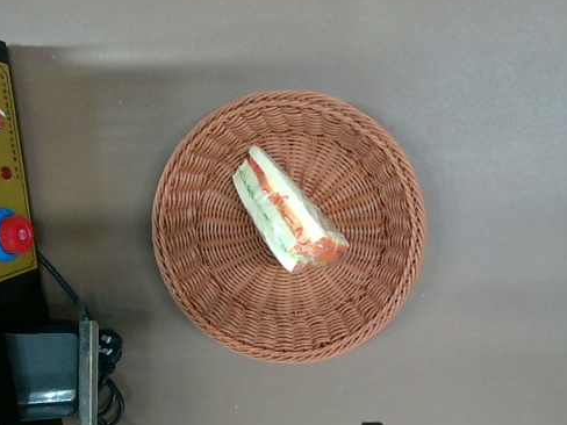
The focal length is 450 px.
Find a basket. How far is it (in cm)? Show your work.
Location: (193, 285)
Endpoints: (151, 227), (425, 227)
Size in pixels = 425 − 151 = 274 px
Actual size ≈ 29.2 cm
Depth = focal length × actual size / size in pixels = 450 × 29.2 / 274 = 48.0 cm
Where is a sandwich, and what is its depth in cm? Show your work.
Location: (288, 213)
Endpoints: (261, 235), (304, 195)
Size in pixels = √((304 − 261)² + (235 − 195)²) = 59 px
Actual size ≈ 5.5 cm
Depth = focal length × actual size / size in pixels = 450 × 5.5 / 59 = 41.9 cm
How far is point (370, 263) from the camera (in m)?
0.524
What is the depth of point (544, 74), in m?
0.484
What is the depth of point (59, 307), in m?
0.574
